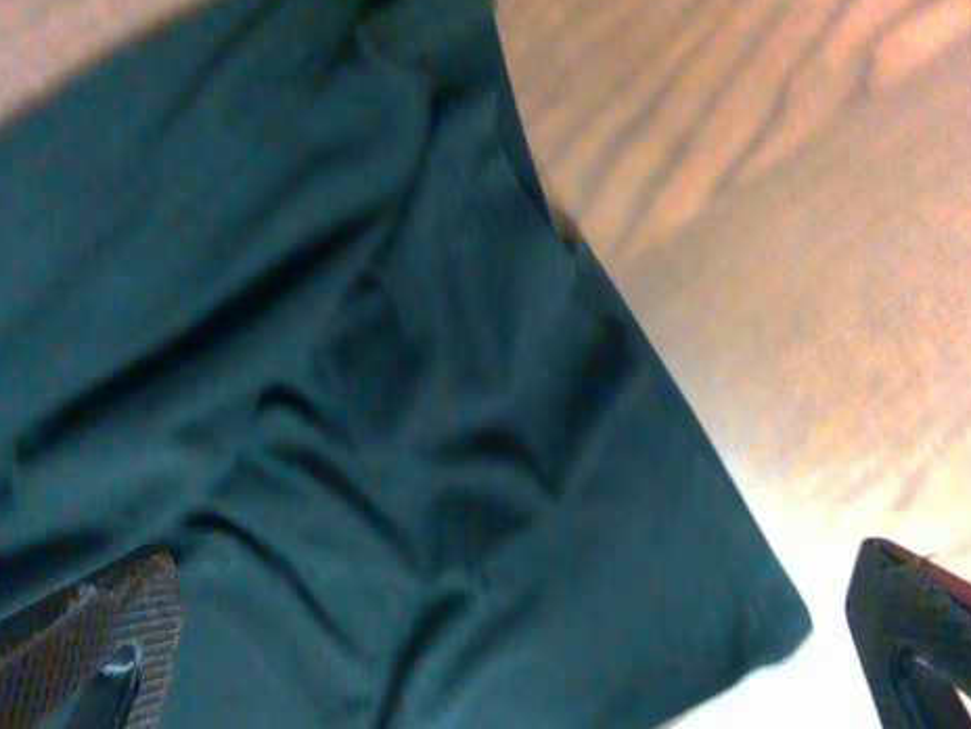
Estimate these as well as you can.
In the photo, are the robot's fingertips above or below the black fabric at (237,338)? The robot's fingertips appear below the black fabric at (237,338) in the photo.
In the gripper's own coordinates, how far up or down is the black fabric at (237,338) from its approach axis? You'd move 3.6 cm down.
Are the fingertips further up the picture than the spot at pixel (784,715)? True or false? True.
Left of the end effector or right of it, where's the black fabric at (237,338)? For the black fabric at (237,338), it's left.
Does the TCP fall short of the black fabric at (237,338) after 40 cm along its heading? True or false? False
